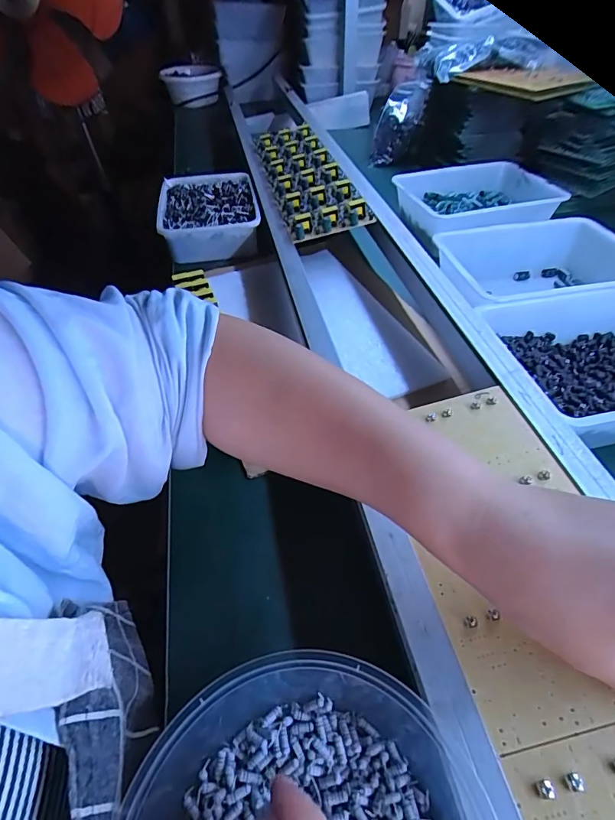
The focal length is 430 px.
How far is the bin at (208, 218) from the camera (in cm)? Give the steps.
Endpoints: (156, 218), (261, 218)
Physical size ~ 16.0 cm
Apparent size = 261 - 156 = 105 px
Distance = focal length * physical size / apparent size = 430 * 16.0 / 105 = 65.5 cm
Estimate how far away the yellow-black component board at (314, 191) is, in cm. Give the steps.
Endpoints: (287, 127), (333, 234)
Physical size ~ 17.9 cm
Apparent size = sqrt((333 - 287)**2 + (234 - 127)**2) = 116 px
Distance = focal length * physical size / apparent size = 430 * 17.9 / 116 = 66.4 cm
